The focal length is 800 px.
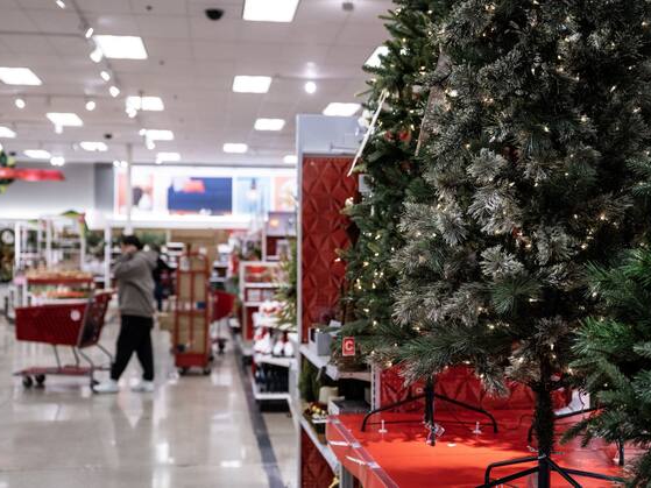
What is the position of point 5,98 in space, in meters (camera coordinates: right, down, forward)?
(-5.29, -2.41, 13.33)

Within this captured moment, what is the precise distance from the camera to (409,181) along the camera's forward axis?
3.11 m

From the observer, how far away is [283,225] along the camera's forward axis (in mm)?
10812

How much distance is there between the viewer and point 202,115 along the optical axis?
14970 mm

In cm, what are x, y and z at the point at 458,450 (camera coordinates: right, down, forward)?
(45, 70, 270)

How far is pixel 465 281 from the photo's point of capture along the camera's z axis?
6.65ft

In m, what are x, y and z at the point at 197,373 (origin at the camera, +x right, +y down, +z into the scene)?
(-1.54, 1.56, 9.68)

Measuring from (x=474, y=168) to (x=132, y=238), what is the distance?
705cm

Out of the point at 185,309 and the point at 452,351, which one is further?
the point at 185,309

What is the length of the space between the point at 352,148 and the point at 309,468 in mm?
1750

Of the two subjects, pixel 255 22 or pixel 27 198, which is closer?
pixel 255 22

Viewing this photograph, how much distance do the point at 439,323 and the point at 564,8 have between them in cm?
83

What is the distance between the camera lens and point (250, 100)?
13.5 meters

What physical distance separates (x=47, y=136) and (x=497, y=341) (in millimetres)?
17018

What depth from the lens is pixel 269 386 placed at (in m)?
7.44

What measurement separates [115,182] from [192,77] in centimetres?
1190

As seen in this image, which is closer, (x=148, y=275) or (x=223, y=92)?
(x=148, y=275)

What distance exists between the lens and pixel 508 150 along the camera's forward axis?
6.63 ft

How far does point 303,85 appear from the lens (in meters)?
12.2

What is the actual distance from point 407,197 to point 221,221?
806 inches

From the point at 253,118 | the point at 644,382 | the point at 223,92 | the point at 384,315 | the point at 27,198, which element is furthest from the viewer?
the point at 27,198

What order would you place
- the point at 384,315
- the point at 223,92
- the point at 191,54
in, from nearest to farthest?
the point at 384,315 → the point at 191,54 → the point at 223,92

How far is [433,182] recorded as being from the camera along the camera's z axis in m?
2.10
